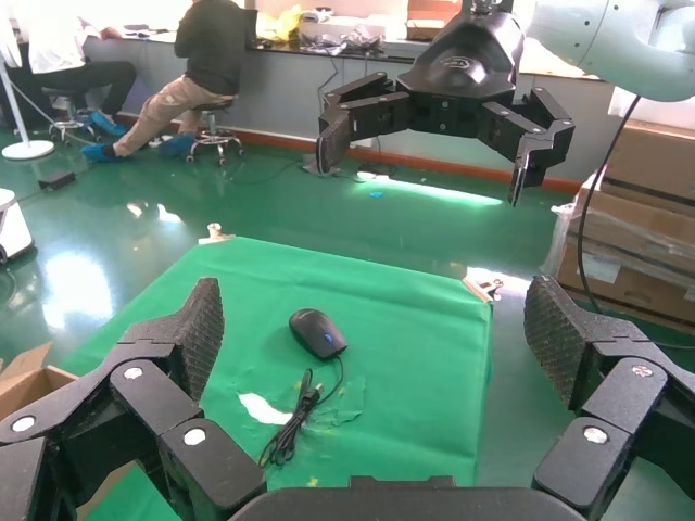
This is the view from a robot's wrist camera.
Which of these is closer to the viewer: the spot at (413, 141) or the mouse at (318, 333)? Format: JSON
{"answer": "mouse at (318, 333)"}
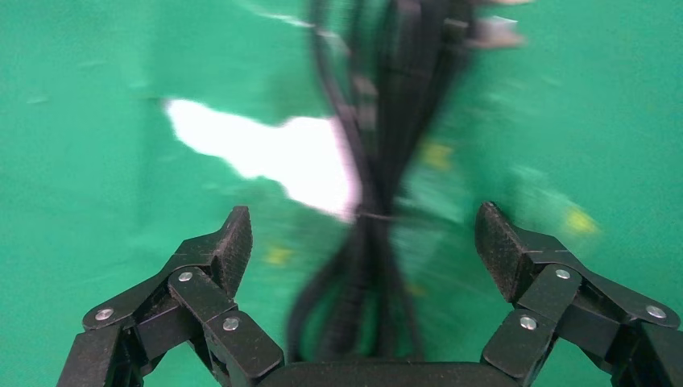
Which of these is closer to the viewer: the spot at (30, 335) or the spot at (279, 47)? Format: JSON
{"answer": "spot at (279, 47)"}
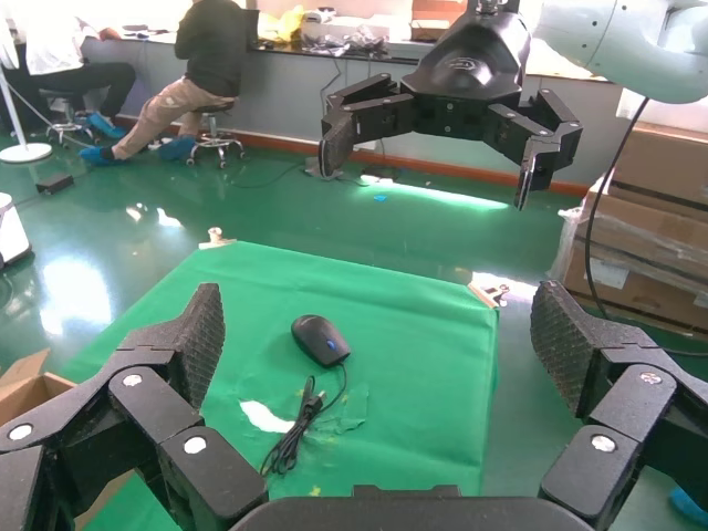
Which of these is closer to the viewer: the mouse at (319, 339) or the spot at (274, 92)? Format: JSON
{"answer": "mouse at (319, 339)"}
